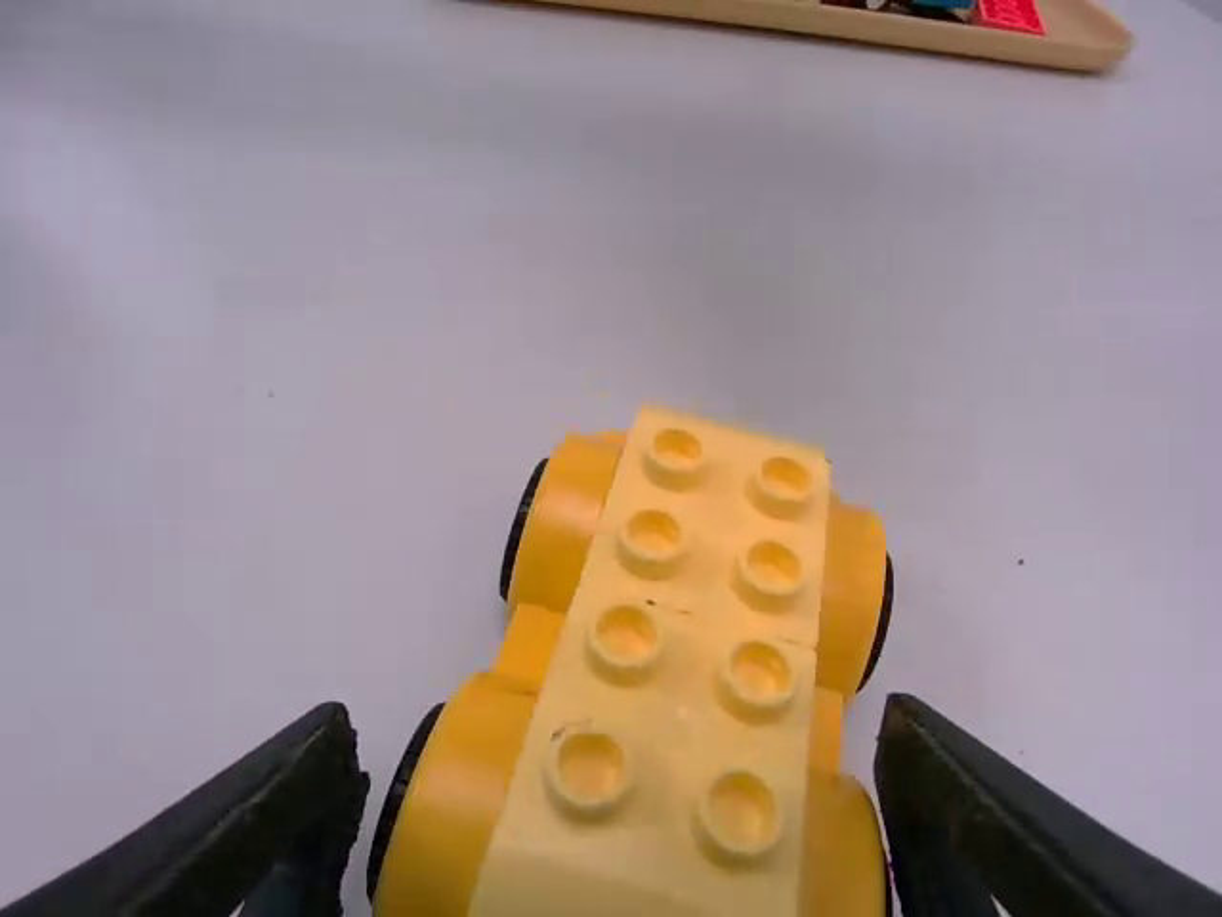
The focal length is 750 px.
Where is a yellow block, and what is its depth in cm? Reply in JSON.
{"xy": [655, 803], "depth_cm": 7.9}
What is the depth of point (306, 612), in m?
0.133
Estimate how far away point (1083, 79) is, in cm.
38.4
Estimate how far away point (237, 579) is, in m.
0.136
